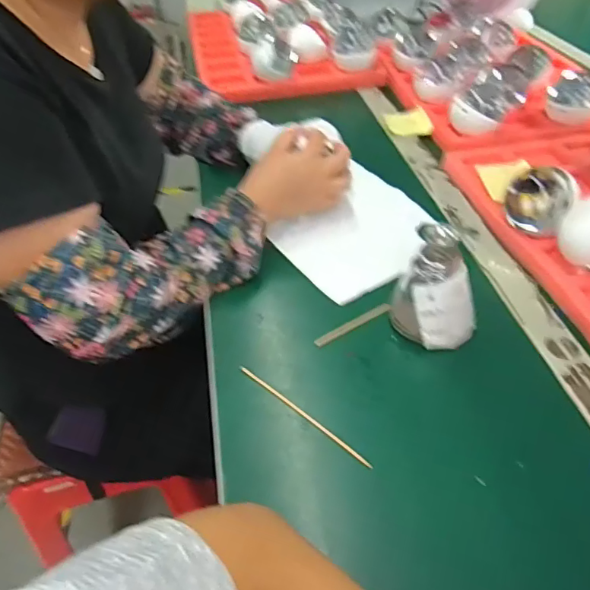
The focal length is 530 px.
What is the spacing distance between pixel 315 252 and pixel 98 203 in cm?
24.5

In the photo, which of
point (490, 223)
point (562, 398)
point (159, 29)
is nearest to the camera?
point (562, 398)

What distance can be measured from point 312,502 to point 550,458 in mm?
220

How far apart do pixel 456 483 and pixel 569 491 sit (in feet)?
0.297

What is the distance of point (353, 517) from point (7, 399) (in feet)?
1.373

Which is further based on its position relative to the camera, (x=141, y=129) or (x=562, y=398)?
(x=141, y=129)

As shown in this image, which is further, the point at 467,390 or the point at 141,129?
the point at 141,129

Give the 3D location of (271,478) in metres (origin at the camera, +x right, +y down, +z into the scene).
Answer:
(-0.024, 0.185, 0.529)

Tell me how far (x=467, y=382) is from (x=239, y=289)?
250mm

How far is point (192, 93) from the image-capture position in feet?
2.568

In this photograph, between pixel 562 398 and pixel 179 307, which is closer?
pixel 562 398

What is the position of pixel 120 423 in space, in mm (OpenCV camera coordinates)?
(-207, 153, 623)

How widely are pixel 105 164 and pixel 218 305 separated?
0.178 meters

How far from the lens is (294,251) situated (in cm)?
61.4

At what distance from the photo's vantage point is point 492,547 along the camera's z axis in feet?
1.407

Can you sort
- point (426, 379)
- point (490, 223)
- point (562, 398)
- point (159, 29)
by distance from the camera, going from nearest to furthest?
point (562, 398) → point (426, 379) → point (490, 223) → point (159, 29)

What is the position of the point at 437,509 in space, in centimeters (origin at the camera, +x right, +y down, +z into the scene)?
(12.5, 18.9, 46.1)

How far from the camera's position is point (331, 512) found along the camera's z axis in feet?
1.646

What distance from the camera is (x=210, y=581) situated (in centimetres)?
26.2

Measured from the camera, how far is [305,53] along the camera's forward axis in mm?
966

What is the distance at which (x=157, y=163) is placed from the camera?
0.631 m

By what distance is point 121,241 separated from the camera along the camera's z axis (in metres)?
0.496

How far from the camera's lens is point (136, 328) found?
50.9cm
